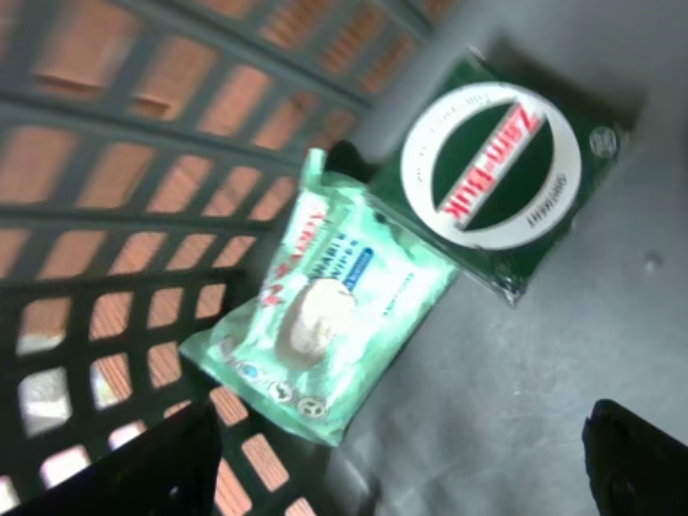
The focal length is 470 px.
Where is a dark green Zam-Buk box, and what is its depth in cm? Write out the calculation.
Location: (486, 185)
Edges: (440, 249), (550, 91)
Size in the image = sqrt((550 - 440)**2 + (249 - 91)**2) = 193 px
Physical size ~ 6.5 cm
Distance from the camera = focal length * physical size / size in the image = 470 * 6.5 / 193 = 15.8 cm
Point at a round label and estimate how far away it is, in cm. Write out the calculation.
Location: (492, 152)
Edges: (402, 166), (580, 166)
Size in the image = 580 - 402 = 178 px
Physical size ~ 5.8 cm
Distance from the camera = focal length * physical size / size in the image = 470 * 5.8 / 178 = 15.3 cm
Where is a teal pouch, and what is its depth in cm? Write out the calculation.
Location: (299, 349)
Edges: (271, 268), (395, 355)
Size in the image = sqrt((395 - 271)**2 + (355 - 268)**2) = 151 px
Physical size ~ 6.2 cm
Distance from the camera = focal length * physical size / size in the image = 470 * 6.2 / 151 = 19.3 cm
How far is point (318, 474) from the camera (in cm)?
22.8
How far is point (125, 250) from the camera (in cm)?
17.3
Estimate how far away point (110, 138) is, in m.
0.14
